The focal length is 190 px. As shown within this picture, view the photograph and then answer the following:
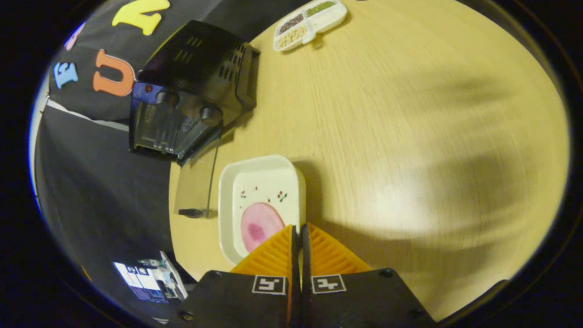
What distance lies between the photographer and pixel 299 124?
8.08 inches

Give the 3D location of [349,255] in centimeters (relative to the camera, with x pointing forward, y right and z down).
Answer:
(9.7, 3.6, 6.7)

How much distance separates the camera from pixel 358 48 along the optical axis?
0.16m

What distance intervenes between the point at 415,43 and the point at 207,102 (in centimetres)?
27.3

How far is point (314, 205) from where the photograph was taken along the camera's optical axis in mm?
172

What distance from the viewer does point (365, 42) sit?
0.16m

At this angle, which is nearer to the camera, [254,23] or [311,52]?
[311,52]

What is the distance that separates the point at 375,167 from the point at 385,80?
0.10 m

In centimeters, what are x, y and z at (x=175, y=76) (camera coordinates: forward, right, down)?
(17.5, -15.8, -13.0)

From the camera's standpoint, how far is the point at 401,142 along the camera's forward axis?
12.6 cm

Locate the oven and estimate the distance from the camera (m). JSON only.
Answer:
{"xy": [190, 96], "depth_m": 0.196}

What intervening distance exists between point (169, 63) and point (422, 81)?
305mm

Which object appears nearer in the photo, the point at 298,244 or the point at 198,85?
the point at 298,244

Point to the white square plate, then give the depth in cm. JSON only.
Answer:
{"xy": [258, 185], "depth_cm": 20.8}

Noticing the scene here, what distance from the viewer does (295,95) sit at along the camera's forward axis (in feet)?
0.72

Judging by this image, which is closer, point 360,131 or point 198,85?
point 360,131

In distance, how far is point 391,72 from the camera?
13.5cm

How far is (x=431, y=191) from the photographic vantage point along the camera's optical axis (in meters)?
0.10

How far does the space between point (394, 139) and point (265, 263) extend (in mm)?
141
